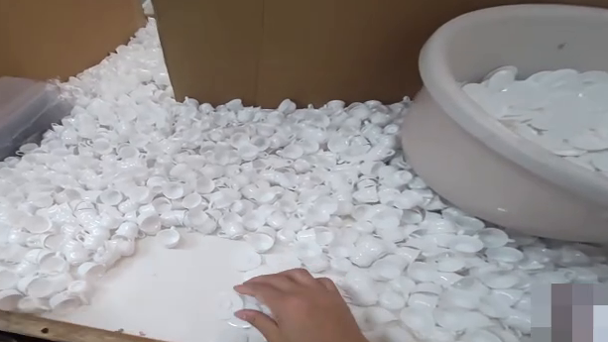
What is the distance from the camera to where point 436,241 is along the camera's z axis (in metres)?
0.366

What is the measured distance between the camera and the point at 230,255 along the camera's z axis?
1.073ft

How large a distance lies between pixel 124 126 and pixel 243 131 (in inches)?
6.18

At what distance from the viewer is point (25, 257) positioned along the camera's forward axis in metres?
0.242

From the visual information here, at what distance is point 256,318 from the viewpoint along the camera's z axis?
0.902 feet

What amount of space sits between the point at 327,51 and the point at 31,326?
0.568 m

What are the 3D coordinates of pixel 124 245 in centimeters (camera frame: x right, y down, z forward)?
(-18.5, 10.1, 28.6)

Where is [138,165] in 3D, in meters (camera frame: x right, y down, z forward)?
(-0.201, -0.015, 0.361)

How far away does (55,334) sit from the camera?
194 millimetres

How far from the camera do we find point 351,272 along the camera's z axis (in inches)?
13.03

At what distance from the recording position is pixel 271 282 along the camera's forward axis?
29.9cm

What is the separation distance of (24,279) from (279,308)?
25.5cm

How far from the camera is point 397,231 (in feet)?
1.227

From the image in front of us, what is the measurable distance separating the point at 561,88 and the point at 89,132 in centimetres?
53.8

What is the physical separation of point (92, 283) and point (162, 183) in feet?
0.559

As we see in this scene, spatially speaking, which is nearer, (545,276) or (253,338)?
(253,338)

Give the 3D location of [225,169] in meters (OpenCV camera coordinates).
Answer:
(-0.097, -0.005, 0.398)

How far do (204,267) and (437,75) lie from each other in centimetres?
30.5

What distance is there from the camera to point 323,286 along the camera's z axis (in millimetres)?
296

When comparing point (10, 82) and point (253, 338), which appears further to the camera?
point (10, 82)
